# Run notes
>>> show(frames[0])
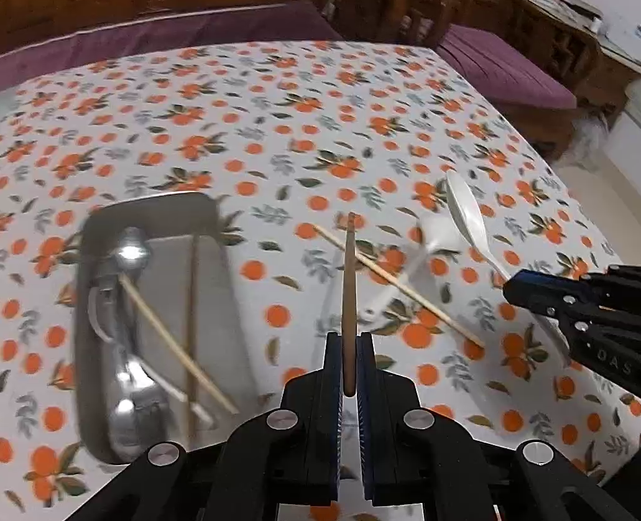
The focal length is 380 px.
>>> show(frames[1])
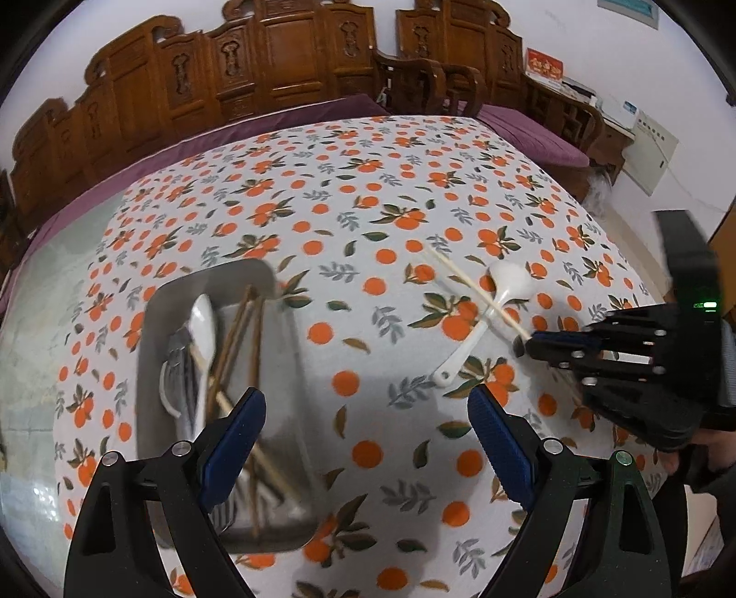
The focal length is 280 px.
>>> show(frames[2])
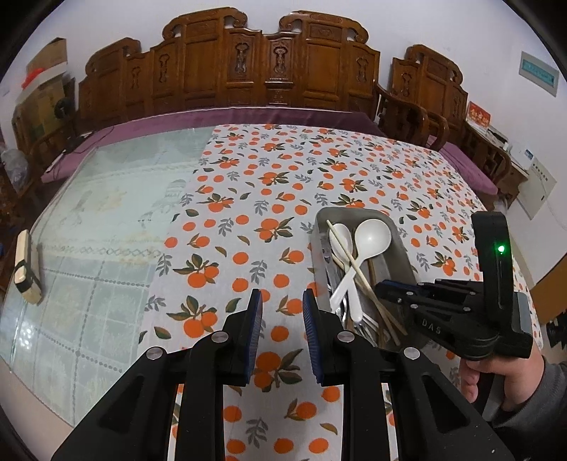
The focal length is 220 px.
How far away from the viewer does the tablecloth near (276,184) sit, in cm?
42cm

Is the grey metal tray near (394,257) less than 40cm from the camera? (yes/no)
yes

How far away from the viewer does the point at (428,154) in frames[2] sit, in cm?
63cm

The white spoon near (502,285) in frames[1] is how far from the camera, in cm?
26cm

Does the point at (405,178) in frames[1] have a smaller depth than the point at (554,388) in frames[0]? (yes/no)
no

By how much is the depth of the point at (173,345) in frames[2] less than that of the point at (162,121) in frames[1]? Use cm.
52cm

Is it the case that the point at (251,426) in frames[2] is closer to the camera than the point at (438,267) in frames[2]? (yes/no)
yes

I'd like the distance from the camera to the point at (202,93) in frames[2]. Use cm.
101cm

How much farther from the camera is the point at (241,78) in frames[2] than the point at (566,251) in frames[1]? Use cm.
67cm

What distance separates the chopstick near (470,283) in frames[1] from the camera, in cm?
26cm

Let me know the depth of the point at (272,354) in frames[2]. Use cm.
23cm

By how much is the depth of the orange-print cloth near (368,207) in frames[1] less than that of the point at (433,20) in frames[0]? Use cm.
43cm

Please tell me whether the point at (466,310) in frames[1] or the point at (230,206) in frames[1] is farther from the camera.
the point at (230,206) in frames[1]

